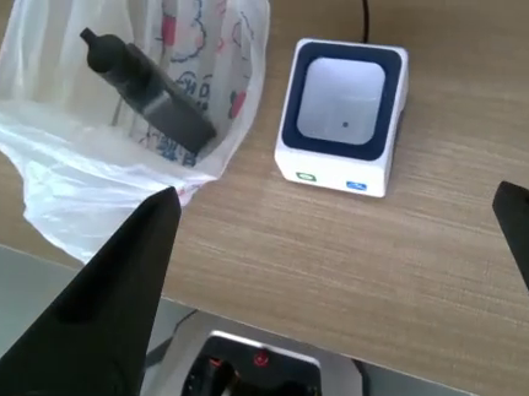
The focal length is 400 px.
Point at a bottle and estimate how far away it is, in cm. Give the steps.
Position in the image: (150, 90)
Edges: (129, 104), (160, 70)
Apparent span = √((160 - 129)² + (104 - 70)²) = 46 px
True span ≈ 3.7 cm
Depth = focal length · true span / apparent span = 400 · 3.7 / 46 = 32.2 cm
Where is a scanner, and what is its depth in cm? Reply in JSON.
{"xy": [339, 104], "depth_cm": 32.5}
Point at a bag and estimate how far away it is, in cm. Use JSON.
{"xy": [71, 184], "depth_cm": 32.4}
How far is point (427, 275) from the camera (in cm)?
34.6
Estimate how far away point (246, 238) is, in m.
0.38
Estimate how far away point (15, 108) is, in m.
0.34
